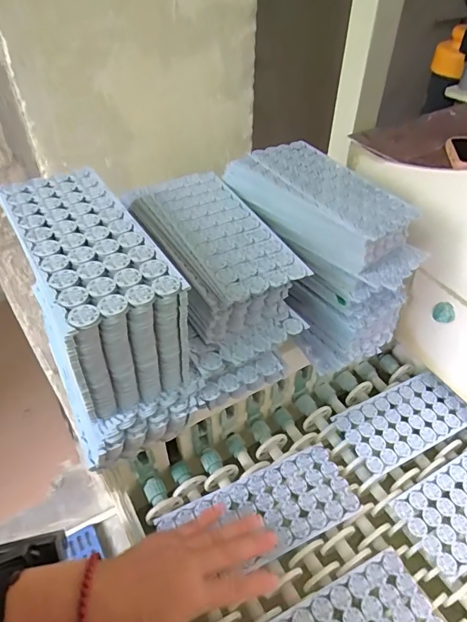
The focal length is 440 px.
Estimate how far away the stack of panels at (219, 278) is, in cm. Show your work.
Endpoints: (187, 175), (279, 345)
Physical size ≈ 19.0 cm
Size in the image = √((279 - 187)² + (345 - 175)²) = 193 px
Depth = focal length · physical size / size in the image = 440 · 19.0 / 193 = 43.3 cm
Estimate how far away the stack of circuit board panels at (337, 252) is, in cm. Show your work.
Endpoints: (275, 146), (369, 357)
Physical size ≈ 26.2 cm
Size in the image = √((369 - 275)² + (357 - 146)²) = 231 px
Depth = focal length · physical size / size in the image = 440 · 26.2 / 231 = 49.9 cm
